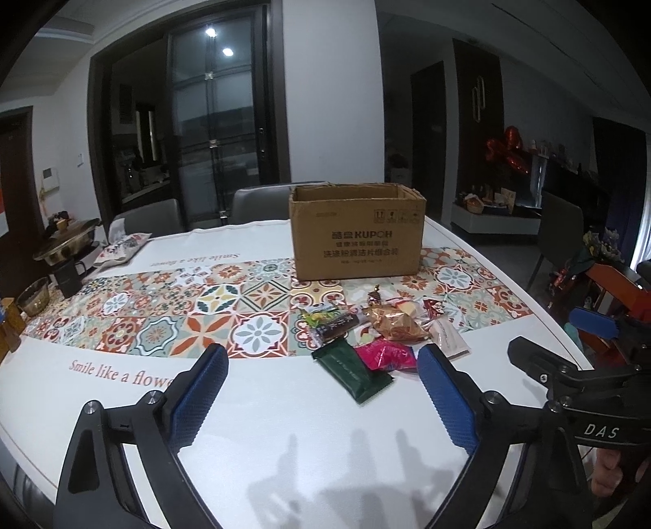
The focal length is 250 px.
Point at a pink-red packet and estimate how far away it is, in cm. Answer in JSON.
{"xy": [387, 356], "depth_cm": 26.3}
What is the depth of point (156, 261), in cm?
59.9
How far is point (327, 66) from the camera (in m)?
1.099
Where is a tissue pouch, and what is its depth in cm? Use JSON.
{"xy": [122, 248], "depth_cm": 58.6}
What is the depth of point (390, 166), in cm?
341.3
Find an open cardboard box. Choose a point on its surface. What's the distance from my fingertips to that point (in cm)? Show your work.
Where the fingertips would meet: at (322, 342), depth ≈ 13.1 cm
Open cardboard box: at (358, 232), depth ≈ 41.1 cm
Ahead = object depth - fingertip depth = 41.1 - 13.1 = 28.0 cm
Right of the fingertips ≈ 6.0 cm
Down from the fingertips ≈ -10.8 cm
Straight-line distance = sqrt(ahead^2 + right^2 + down^2) = sqrt(28.0^2 + 6.0^2 + (-10.8)^2) = 30.6 cm
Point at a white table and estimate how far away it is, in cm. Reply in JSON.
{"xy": [285, 427], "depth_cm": 22.2}
